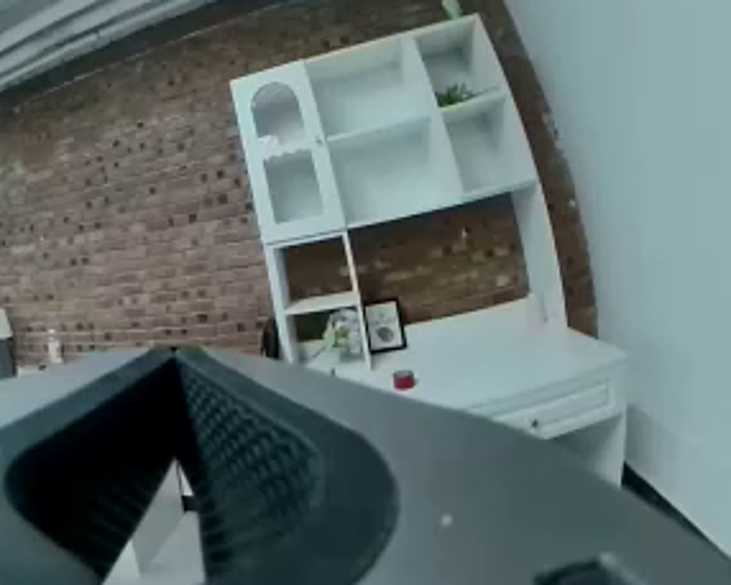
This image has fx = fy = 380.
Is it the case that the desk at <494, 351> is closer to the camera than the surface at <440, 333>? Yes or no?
yes
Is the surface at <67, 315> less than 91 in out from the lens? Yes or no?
yes
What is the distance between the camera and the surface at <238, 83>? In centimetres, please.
128.6
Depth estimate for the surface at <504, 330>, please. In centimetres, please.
164.9
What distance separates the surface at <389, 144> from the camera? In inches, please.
62.7
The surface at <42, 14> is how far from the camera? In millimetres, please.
1029
